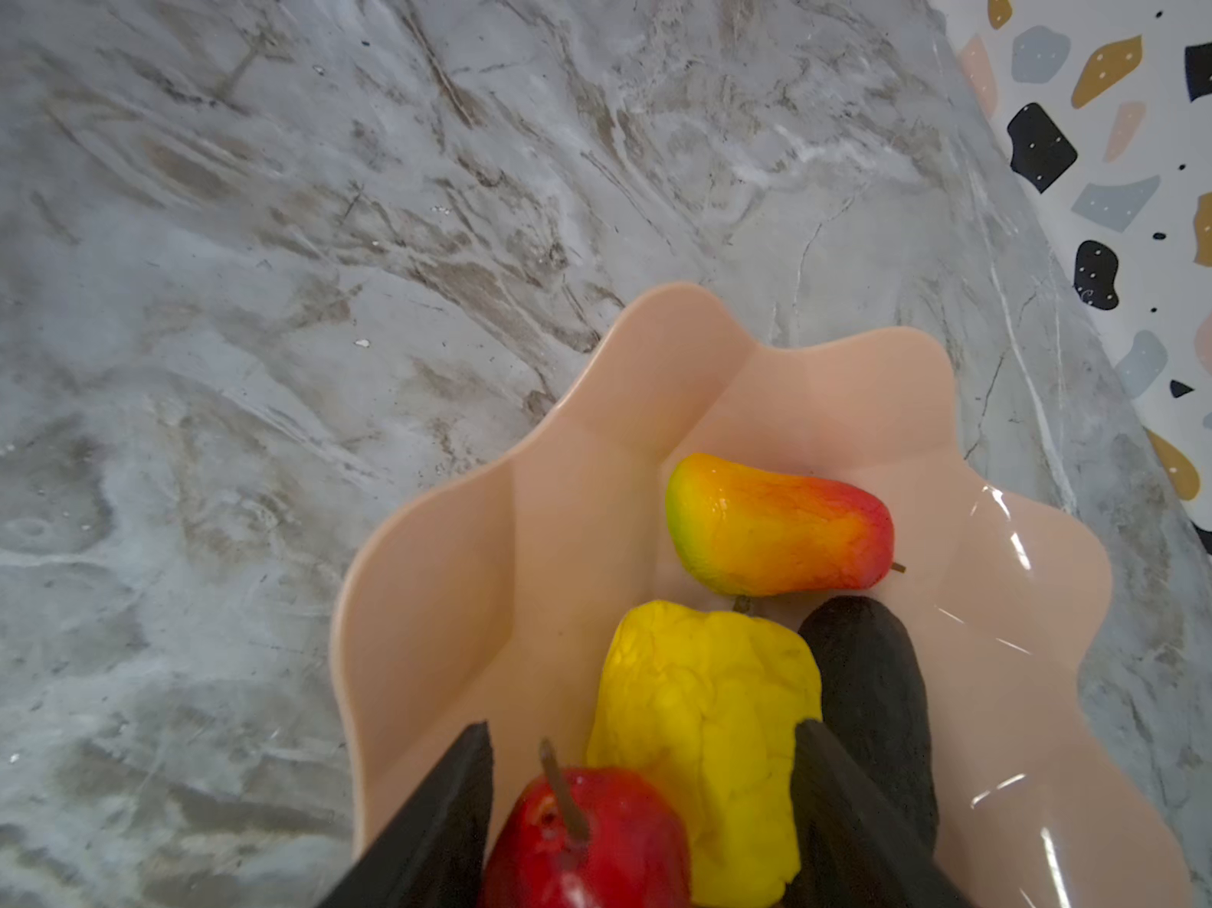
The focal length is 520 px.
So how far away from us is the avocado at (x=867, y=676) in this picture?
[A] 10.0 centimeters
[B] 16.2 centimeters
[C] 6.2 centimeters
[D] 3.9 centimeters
B
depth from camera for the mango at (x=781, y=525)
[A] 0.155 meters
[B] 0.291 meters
A
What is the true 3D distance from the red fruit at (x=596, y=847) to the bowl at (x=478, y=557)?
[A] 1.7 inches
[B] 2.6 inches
B
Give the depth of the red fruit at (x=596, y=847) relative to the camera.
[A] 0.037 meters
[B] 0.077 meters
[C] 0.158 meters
B
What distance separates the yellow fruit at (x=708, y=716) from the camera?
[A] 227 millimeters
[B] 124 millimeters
B
